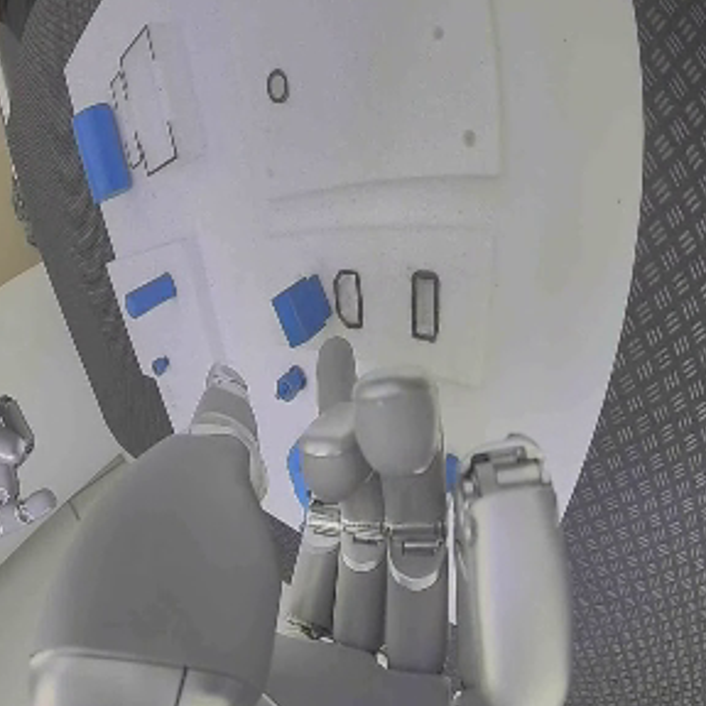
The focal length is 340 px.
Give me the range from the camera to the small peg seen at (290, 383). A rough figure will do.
20 centimeters
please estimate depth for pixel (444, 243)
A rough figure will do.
13 centimeters
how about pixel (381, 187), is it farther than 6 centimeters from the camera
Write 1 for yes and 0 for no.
1
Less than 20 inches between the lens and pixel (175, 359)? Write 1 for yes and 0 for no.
1
